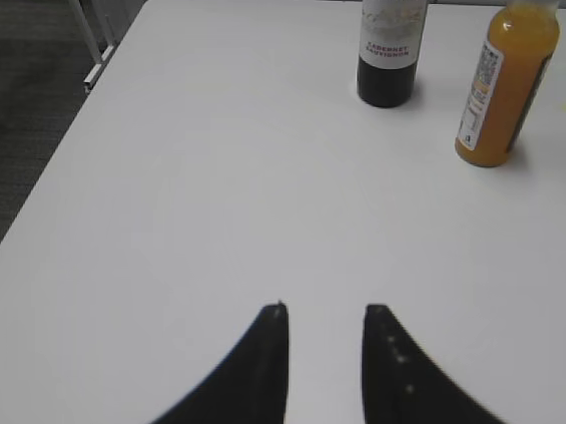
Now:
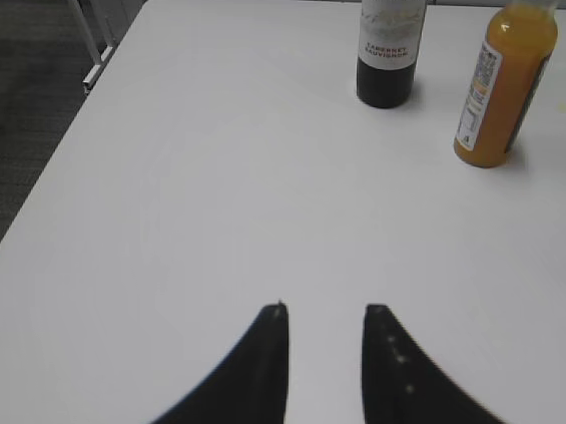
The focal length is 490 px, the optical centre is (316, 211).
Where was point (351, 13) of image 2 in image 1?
[352, 12]
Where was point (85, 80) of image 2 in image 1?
[86, 80]
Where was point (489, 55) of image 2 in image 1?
[490, 54]
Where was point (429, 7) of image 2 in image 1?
[430, 6]
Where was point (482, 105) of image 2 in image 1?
[483, 105]
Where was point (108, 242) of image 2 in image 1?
[108, 242]
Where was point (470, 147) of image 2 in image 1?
[471, 147]
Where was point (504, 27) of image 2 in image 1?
[506, 26]
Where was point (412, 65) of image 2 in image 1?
[413, 64]
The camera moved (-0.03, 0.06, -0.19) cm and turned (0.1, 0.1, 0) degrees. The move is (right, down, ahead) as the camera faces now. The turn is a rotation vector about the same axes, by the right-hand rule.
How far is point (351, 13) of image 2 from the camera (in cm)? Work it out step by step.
Match in image 1: (352, 12)
Lens distortion: small
With the camera's turn undone = (352, 12) rotated by (-0.1, -0.1, 0) degrees = (351, 13)
Shift in x = 351 - 351 = 0 px, too small to triangulate
Depth by eye ≈ 66.1 cm
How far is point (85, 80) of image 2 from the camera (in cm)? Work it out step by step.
Match in image 1: (86, 80)
Lens distortion: small
With the camera's turn undone = (86, 80) rotated by (-0.1, -0.1, 0) degrees = (85, 81)
Shift in y = 81 - 80 = 1 px, too small to triangulate
Depth by eye ≈ 172.6 cm
